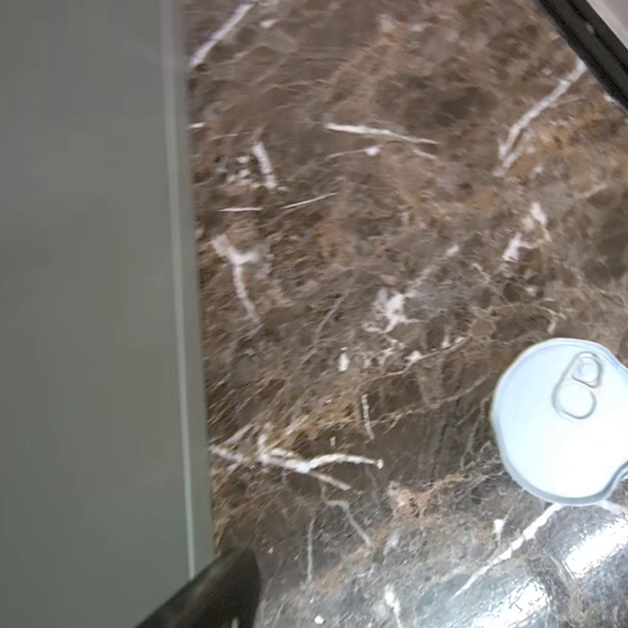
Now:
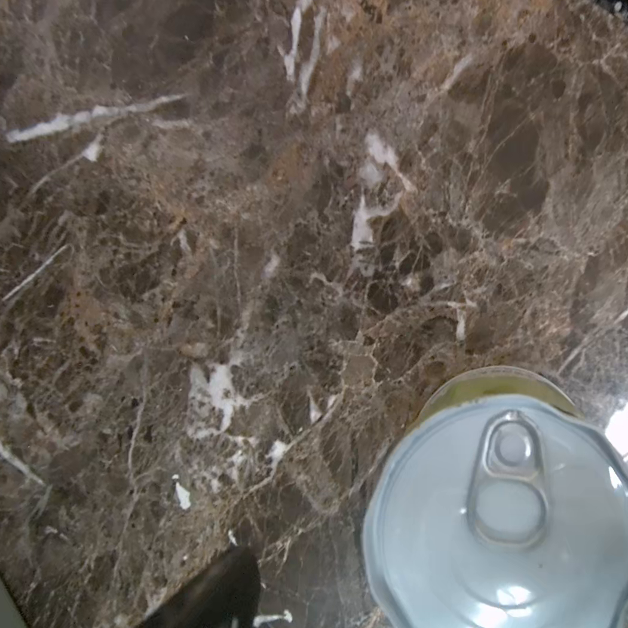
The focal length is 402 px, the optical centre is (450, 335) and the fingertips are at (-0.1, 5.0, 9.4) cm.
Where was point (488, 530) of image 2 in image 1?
[562, 407]
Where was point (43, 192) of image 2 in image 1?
[335, 160]
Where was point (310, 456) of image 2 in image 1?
[433, 368]
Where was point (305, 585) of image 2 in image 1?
[399, 448]
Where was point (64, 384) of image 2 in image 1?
[298, 268]
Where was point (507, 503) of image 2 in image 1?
[576, 397]
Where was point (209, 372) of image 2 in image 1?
[391, 295]
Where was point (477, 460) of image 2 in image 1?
[566, 371]
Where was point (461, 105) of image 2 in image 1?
[592, 207]
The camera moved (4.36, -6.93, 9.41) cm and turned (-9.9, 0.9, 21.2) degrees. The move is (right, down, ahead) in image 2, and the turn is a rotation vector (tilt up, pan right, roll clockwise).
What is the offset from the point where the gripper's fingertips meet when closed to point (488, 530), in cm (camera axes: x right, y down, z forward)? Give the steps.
Same point in image 1: (562, 407)
Lens distortion: small
With the camera's turn undone = (562, 407) rotated by (9.9, -0.9, -21.2) degrees = (560, 295)
Disparity in y = 295 - 530 = -235 px
Pixels from centre = 295 - 335 = -40 px
Depth = (focal length × move down - pixels from centre × move ahead) / disparity = (402 × (-6.93) - (-40) × 9.41) / (-235) = (-2785.86 - (-376.4)) / (-235) = -2409.46 / (-235) = 10.3 cm
Right of the camera ≈ 1.0 cm
Down from the camera ≈ 4.7 cm
Offset = (right, down, depth) - fingertips = (1.0, 4.7, 10.3) - (-0.1, 5.0, 9.4) = (1.1, -0.3, 0.9) cm
If I closed now, would that point be between the fingertips? maybe
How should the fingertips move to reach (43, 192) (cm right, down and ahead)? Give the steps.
Same point in image 1: (335, 160)
Lens distortion: small
With the camera's turn undone = (335, 160) rotated by (9.9, -0.9, -21.2) degrees = (244, 132)
Disparity in x = 244 - 43 = 201 px
Pixels from centre = 244 - 450 = -206 px
Depth = (focal length × move right - pixels from centre × move ahead) / disparity = (402 × 4.36 - (-206) × 9.41) / 201 = (1752.72 - (-1938.46)) / 201 = 3691.18 / 201 = 18.4 cm
Right of the camera ≈ -18.7 cm
Down from the camera ≈ -6.2 cm
Offset = (right, down, depth) - fingertips = (-18.7, -6.2, 18.4) - (-0.1, 5.0, 9.4) = (-18.6, -11.2, 9.0) cm
If I closed now, would that point be between the fingertips? no
